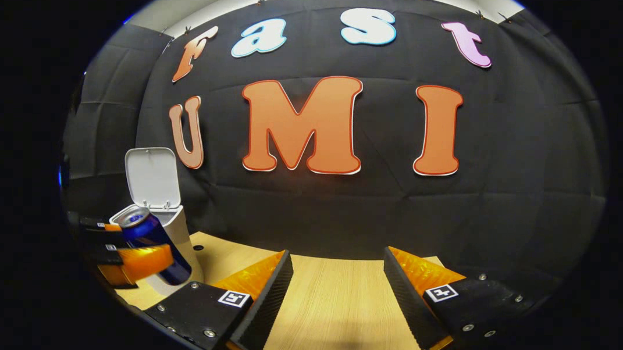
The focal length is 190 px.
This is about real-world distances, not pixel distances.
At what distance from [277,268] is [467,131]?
1.987ft

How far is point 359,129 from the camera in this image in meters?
0.468

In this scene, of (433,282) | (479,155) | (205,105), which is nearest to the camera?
(433,282)

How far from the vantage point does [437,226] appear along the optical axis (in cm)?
49.3

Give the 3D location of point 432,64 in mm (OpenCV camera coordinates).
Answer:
(357, -384, 379)

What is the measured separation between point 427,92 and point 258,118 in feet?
1.660

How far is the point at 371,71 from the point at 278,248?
2.500 ft

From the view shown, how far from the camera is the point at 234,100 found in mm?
541

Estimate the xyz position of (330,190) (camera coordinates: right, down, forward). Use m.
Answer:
(0.055, 0.053, 0.534)

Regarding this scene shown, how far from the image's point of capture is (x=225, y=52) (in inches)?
20.94

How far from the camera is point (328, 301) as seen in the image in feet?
1.322

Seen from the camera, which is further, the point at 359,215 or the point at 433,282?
the point at 359,215

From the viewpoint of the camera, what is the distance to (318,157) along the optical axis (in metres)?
0.508

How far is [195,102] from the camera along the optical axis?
51.7 centimetres

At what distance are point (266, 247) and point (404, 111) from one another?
72.9cm

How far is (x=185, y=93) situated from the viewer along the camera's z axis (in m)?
0.588

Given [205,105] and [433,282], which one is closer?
[433,282]
